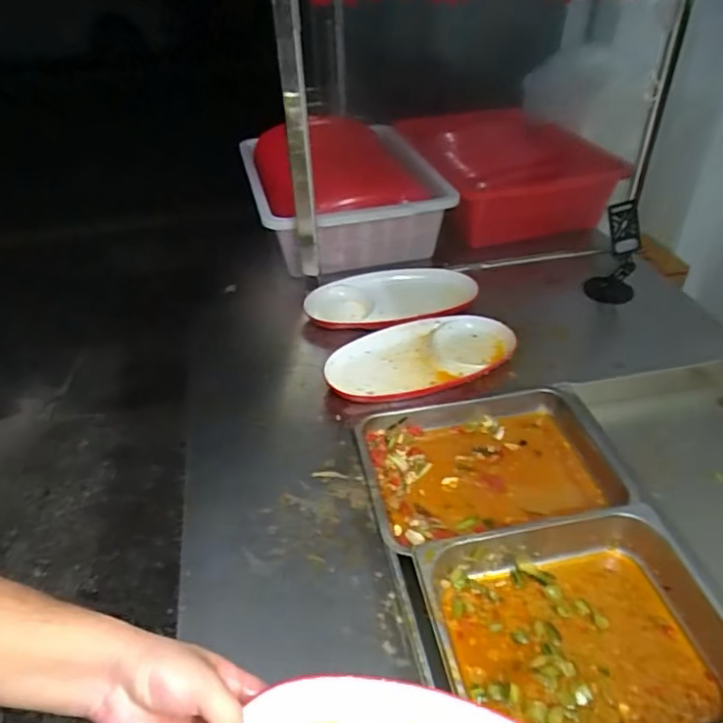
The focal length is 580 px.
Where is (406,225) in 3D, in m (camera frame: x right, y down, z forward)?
(0.092, -0.279, 1.186)

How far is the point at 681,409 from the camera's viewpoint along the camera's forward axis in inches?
38.30

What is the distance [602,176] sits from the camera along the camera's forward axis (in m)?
1.15

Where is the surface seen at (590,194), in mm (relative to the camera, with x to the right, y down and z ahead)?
(468, -342, 1179)

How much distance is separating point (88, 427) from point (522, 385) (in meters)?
1.58

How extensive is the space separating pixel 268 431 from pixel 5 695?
534 mm

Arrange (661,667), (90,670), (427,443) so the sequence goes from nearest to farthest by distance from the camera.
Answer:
(90,670) → (661,667) → (427,443)

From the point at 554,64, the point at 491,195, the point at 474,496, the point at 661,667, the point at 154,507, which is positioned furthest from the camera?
the point at 154,507

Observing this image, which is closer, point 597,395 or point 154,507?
point 597,395

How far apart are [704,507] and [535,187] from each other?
2.166 ft

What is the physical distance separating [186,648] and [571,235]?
1.16m

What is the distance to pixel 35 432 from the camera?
6.487 feet

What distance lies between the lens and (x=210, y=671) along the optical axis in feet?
1.33

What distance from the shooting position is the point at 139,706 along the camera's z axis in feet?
1.29

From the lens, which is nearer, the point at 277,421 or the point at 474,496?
the point at 474,496

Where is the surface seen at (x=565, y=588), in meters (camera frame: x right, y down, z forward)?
(0.253, 0.281, 0.713)

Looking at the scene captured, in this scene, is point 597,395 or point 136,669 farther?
point 597,395

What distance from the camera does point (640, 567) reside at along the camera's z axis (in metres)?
0.72

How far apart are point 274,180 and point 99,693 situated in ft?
4.22

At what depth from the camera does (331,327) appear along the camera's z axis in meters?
1.07

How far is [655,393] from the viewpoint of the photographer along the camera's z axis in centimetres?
96.7

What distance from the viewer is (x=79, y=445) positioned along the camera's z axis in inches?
75.02

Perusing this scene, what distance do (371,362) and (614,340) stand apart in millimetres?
477
